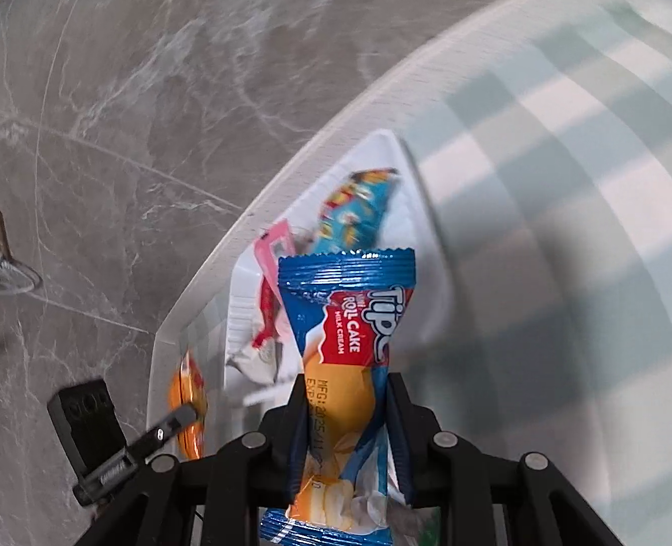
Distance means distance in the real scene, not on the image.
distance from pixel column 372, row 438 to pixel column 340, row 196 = 18 centimetres.
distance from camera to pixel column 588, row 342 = 11 centimetres.
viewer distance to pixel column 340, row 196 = 23 centimetres.
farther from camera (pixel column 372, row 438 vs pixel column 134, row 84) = Pixel column 134, row 84.
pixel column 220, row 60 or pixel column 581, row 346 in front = Pixel column 581, row 346.
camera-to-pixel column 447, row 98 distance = 23 centimetres.
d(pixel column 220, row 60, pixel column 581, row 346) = 33 centimetres.
